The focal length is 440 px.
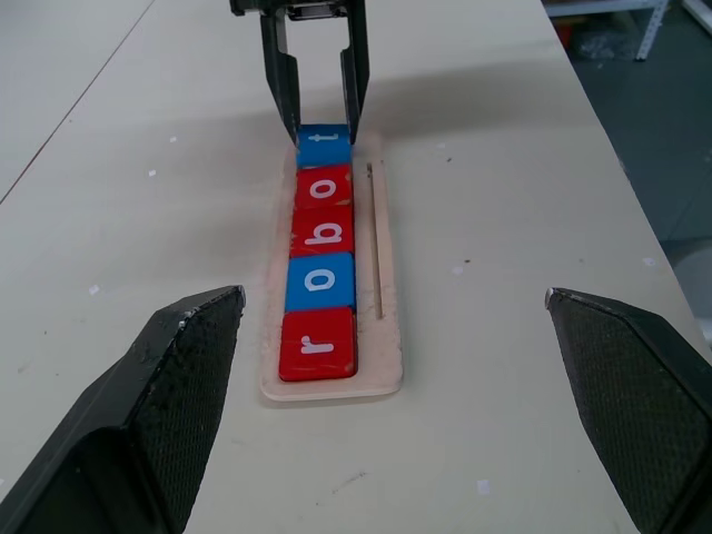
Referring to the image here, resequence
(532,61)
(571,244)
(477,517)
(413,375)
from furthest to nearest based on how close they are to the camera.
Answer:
(532,61) → (571,244) → (413,375) → (477,517)

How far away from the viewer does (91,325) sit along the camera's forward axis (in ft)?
0.677

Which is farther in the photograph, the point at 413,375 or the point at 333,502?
the point at 413,375

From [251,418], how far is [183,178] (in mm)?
162

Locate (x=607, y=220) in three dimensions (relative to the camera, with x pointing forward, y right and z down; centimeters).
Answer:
(21.8, 12.6, -2.5)

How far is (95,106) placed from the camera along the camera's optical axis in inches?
13.11

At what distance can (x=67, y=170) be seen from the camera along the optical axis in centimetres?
28.5

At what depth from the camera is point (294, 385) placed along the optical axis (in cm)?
17.4

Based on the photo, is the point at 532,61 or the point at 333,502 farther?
the point at 532,61

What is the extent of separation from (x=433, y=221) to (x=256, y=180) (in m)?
0.107

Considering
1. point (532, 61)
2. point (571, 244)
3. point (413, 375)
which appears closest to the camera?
point (413, 375)

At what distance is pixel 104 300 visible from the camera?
214mm

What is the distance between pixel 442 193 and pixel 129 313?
0.170 meters

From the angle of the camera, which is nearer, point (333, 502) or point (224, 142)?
point (333, 502)

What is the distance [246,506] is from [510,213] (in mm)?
178

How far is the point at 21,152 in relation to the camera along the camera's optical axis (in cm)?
30.2

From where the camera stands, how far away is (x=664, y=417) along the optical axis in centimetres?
6.5

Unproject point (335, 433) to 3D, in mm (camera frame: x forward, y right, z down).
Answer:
(165, -8, 61)

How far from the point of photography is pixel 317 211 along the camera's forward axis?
0.224 meters

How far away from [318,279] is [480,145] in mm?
135

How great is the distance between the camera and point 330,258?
0.205 metres

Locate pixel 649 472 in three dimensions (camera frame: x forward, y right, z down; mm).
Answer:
(69, 46, 32)

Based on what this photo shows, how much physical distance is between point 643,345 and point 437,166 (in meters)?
0.197
